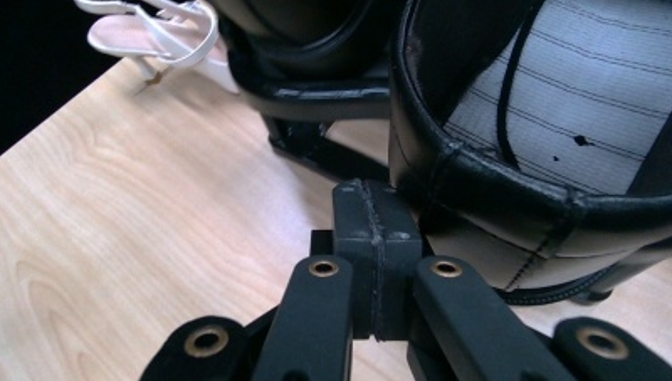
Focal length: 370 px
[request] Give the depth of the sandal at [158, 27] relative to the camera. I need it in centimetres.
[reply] 32.5 cm
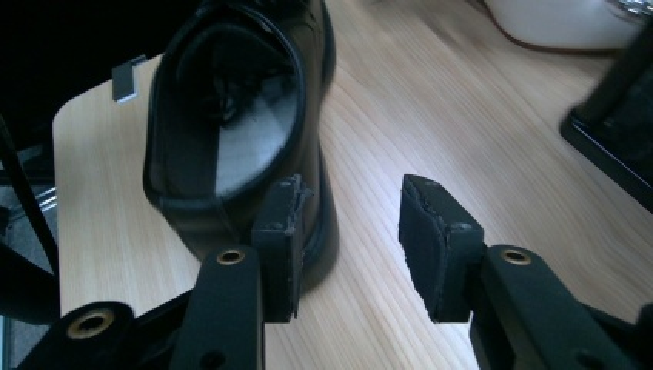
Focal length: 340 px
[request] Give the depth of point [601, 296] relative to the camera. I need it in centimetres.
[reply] 16.7 cm
